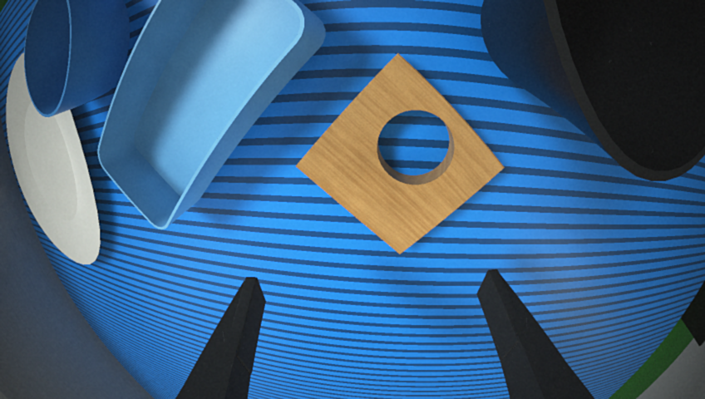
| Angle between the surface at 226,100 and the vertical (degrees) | 90° |
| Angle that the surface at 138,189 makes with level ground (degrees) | 90° |
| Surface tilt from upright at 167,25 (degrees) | 0° |
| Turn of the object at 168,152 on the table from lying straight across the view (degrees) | 45° |
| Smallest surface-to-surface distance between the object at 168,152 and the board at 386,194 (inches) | 1.1 inches |
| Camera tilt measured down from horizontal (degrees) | 63° |
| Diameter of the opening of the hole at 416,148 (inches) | 1.4 inches |
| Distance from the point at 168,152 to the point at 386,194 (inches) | 5.4 inches |
